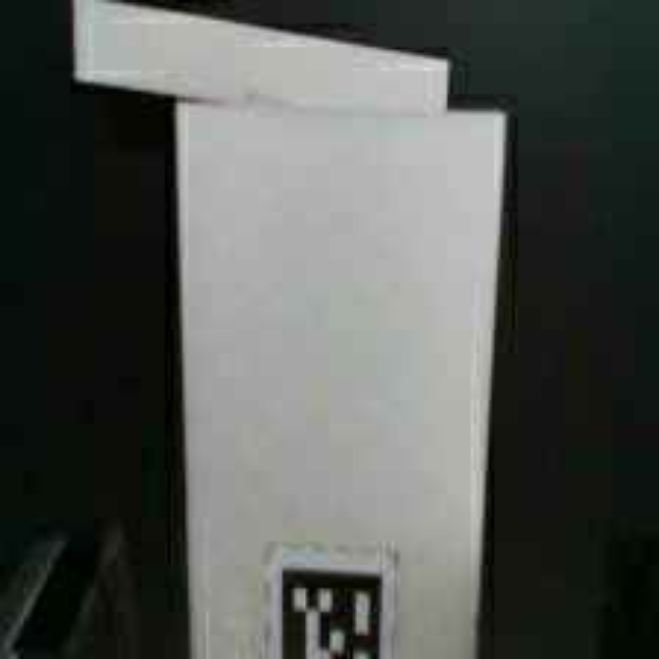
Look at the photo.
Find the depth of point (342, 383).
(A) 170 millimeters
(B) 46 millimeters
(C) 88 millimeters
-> C
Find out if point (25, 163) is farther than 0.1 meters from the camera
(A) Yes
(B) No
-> A
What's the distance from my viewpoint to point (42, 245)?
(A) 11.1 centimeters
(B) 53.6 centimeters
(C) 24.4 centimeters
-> C
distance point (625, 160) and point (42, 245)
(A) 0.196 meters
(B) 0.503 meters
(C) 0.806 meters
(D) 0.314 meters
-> D
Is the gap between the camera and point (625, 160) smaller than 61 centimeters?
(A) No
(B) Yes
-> B
